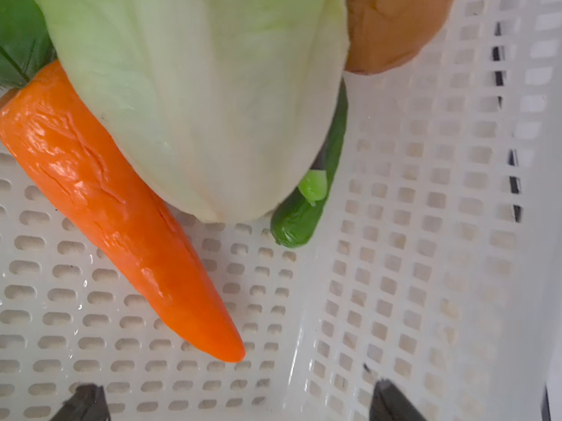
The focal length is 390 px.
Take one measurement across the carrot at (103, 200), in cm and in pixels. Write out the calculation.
Real size ≈ 13.0 cm
Edges: (20, 89), (222, 359)
Size in the image = √((222 - 20)² + (359 - 89)²) = 337 px
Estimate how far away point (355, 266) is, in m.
0.20
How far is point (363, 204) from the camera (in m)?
0.20
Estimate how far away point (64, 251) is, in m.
0.17
